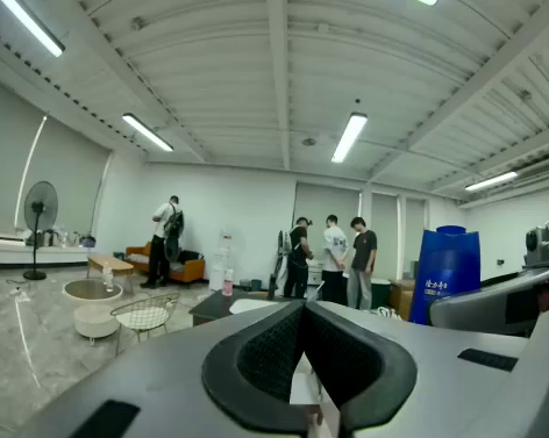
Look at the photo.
**Between the spot at pixel (x=322, y=214) and the spot at pixel (x=172, y=270), how far is it? [feet] Answer in a sentence.**
Taking depth into account, the spot at pixel (x=172, y=270) and the spot at pixel (x=322, y=214) are 10.6 ft apart.

**How far from the camera would you say the spot at pixel (x=172, y=270) is? [feet] Answer in a sentence.**
The distance between the camera and the spot at pixel (x=172, y=270) comes out to 10.1 ft.

**Compute the depth of the spot at pixel (x=201, y=219) in camera coordinates. [feet] Answer in a sentence.**
The depth of the spot at pixel (x=201, y=219) is 12.4 ft.

**Which is closer to where the photo was taken from, the spot at pixel (x=322, y=214) or the spot at pixel (x=314, y=135)? Answer in a sentence.**
Of the spot at pixel (x=322, y=214) and the spot at pixel (x=314, y=135), nearest the camera position is the spot at pixel (x=314, y=135).

**what is distance between the spot at pixel (x=355, y=152) and the spot at pixel (x=314, y=135)
[feet] Answer in a sentence.**
The spot at pixel (x=355, y=152) and the spot at pixel (x=314, y=135) are 3.0 ft apart.

**depth of the spot at pixel (x=266, y=239)
[feet] Answer in a sentence.**
The spot at pixel (x=266, y=239) sits 11.9 ft from the camera.

**farther from camera: the spot at pixel (x=428, y=207) or the spot at pixel (x=355, y=152)? Answer in a sentence.**
Checking the spot at pixel (x=428, y=207) against the spot at pixel (x=355, y=152), the farther from the camera turns out to be the spot at pixel (x=428, y=207).

